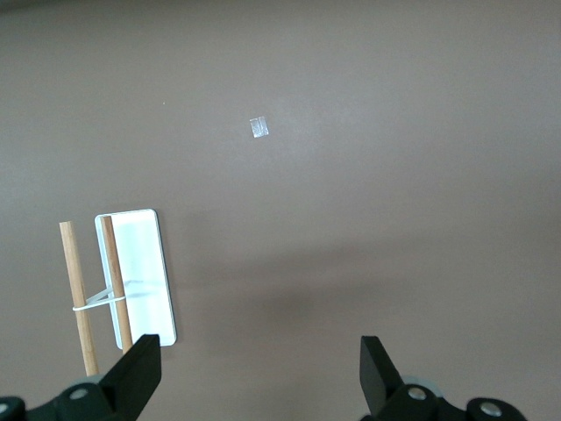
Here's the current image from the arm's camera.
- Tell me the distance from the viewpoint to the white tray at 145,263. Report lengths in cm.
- Its depth is about 57.4 centimetres.
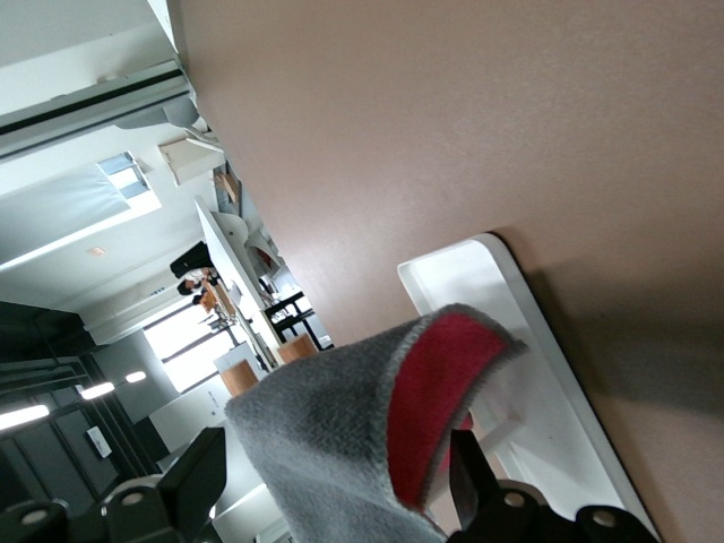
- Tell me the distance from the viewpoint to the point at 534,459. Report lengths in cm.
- Its depth is about 25.6 centimetres.
